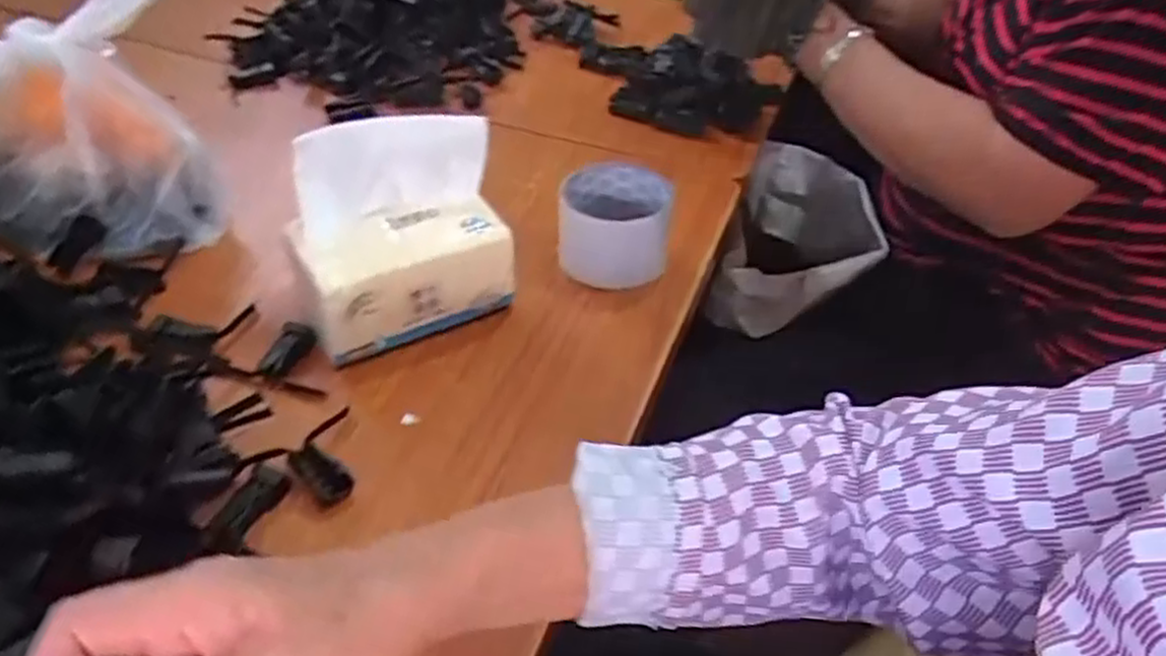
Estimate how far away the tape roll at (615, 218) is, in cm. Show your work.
Endpoints: (615, 160), (615, 290)
True size ~ 10.0 cm
Size in pixels = 290 - 160 = 130 px
Focal length ~ 800 px
Distance = focal length * true size / size in pixels = 800 * 10.0 / 130 = 61.5 cm
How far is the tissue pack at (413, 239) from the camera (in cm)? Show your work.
Endpoints: (386, 116), (386, 351)
True size ~ 15.9 cm
Size in pixels = 351 - 116 = 235 px
Distance = focal length * true size / size in pixels = 800 * 15.9 / 235 = 54.1 cm
